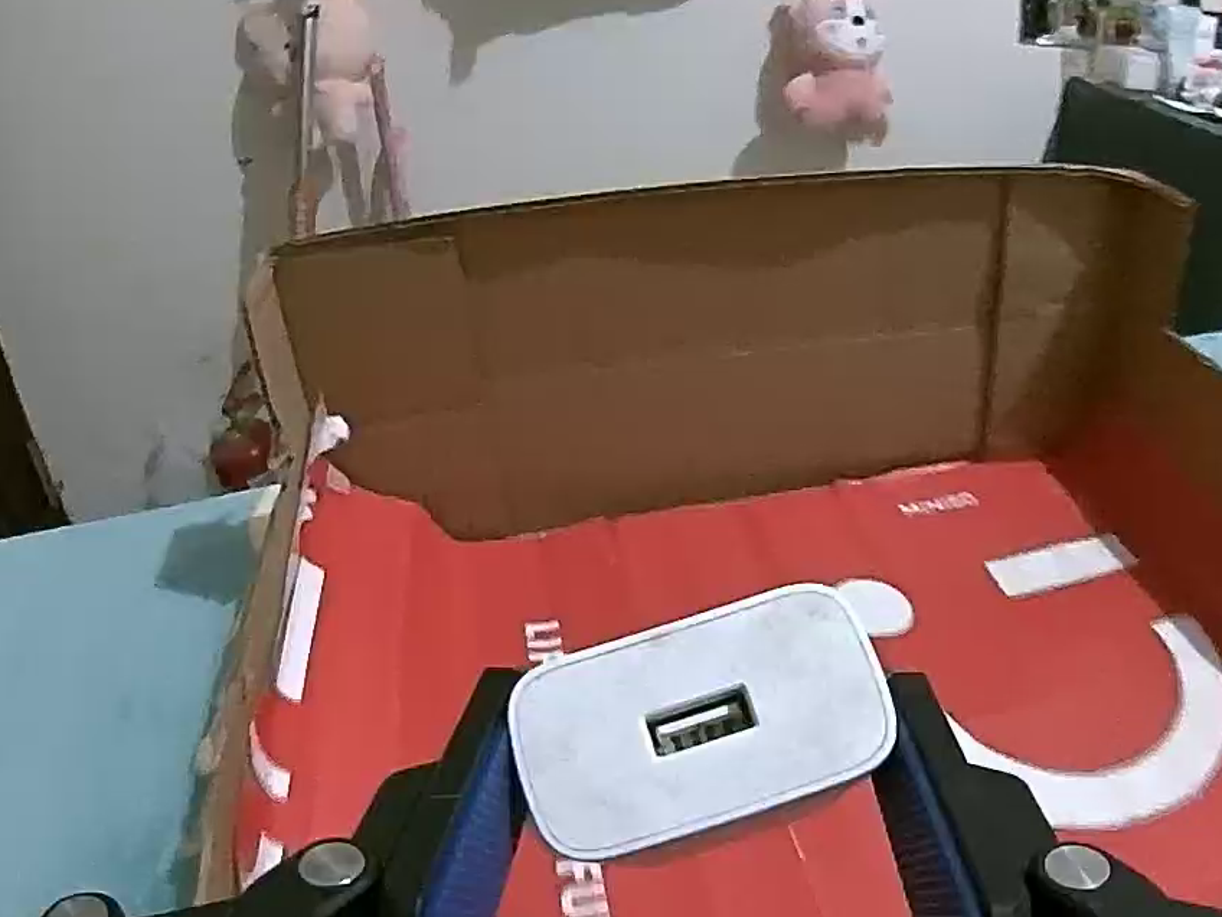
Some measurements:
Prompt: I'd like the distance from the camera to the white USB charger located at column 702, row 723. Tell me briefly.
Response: 10.1 centimeters, roughly.

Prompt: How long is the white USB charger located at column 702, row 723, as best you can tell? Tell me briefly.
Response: I make the white USB charger located at column 702, row 723 about 4.4 centimeters.

